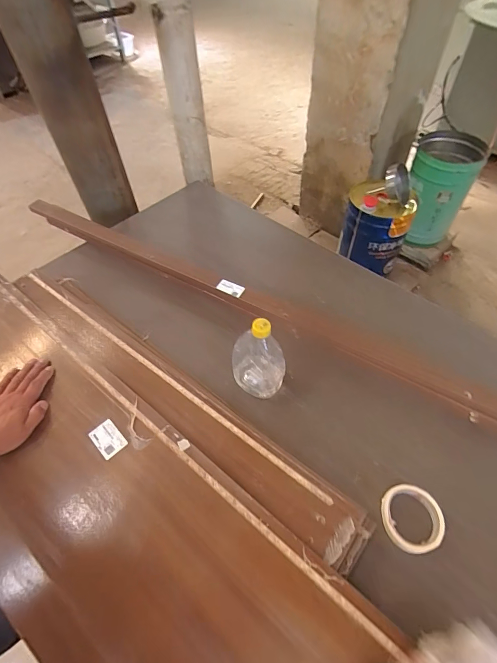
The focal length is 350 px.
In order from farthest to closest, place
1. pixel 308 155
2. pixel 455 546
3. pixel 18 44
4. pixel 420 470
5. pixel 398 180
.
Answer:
pixel 308 155
pixel 398 180
pixel 18 44
pixel 420 470
pixel 455 546

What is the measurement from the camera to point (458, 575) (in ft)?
1.733

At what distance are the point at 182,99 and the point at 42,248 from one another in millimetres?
1374

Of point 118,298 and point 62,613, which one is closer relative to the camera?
point 62,613

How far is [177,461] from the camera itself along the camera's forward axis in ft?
1.826

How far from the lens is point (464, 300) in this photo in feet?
5.326

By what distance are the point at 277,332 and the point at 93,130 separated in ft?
2.283

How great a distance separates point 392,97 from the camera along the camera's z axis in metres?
1.408

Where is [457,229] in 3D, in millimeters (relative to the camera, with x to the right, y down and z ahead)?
(1179, -574, 1968)

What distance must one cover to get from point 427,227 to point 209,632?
68.14 inches

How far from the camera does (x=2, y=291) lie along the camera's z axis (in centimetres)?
76.5

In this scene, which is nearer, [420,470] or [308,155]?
[420,470]

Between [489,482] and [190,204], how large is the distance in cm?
101.2

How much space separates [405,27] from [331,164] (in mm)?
535

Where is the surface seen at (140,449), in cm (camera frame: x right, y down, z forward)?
(-17.4, 19.0, 56.6)

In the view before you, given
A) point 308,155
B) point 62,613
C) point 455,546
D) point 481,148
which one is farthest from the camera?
point 308,155

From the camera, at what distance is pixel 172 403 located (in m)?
0.627

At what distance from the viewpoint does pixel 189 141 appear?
1.157 meters

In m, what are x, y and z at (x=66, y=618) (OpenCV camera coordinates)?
(-0.235, 0.370, 0.452)

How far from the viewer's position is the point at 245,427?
60.7 cm

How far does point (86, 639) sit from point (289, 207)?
2.050 m

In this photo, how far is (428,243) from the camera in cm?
168.8

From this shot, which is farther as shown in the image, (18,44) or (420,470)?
(18,44)
